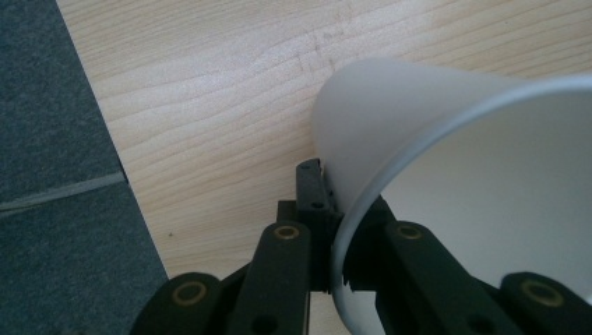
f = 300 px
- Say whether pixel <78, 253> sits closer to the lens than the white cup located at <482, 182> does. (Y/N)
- N
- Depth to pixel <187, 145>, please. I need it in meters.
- About 0.194 meters
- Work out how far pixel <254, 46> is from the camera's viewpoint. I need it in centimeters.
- About 18.6 centimeters
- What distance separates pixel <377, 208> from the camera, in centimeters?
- About 8.2 centimeters
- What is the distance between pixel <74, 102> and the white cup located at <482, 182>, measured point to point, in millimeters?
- About 1004 millimeters
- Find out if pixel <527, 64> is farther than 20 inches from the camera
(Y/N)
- N
